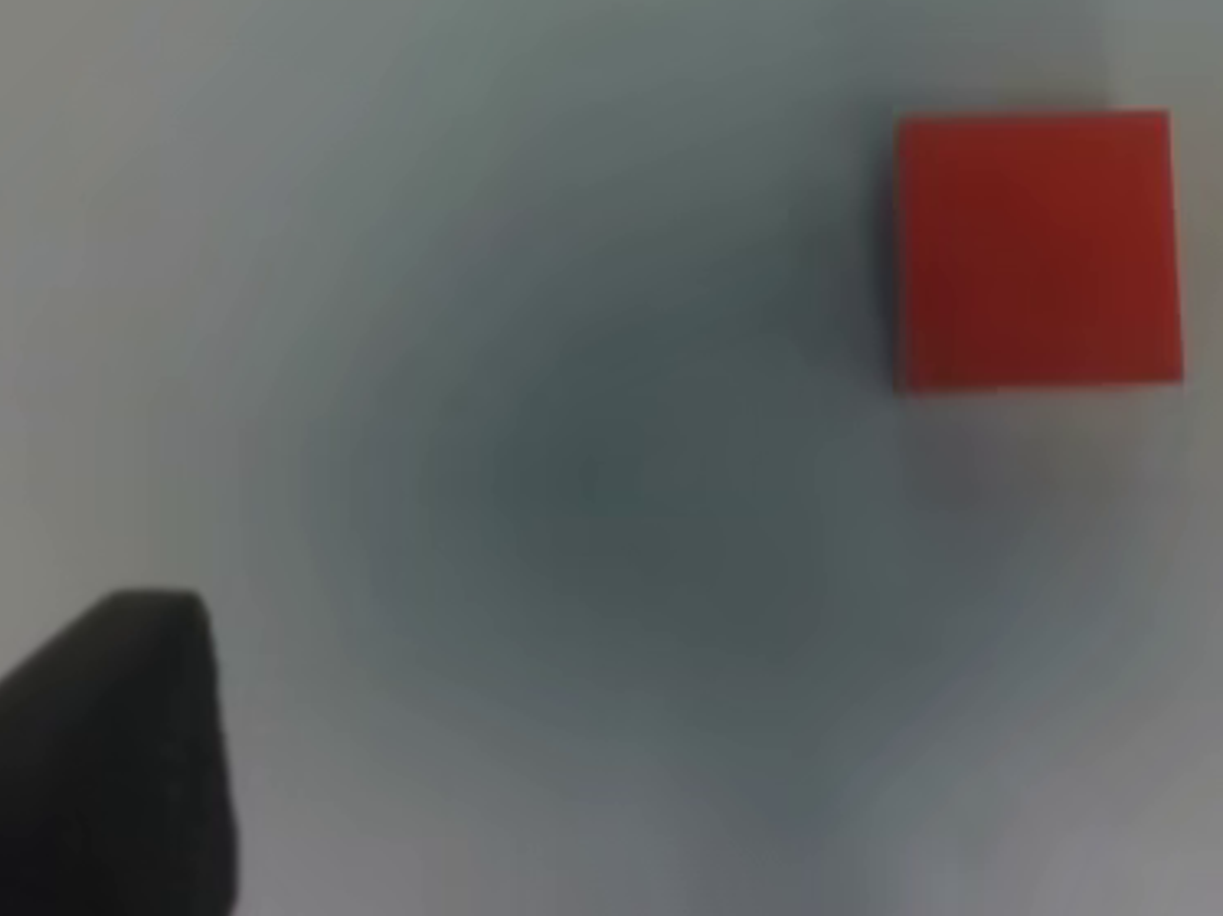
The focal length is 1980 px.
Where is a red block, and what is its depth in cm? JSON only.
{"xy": [1038, 273], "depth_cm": 29.0}
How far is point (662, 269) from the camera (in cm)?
33.5
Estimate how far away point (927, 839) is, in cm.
31.6
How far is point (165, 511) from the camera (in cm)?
32.7
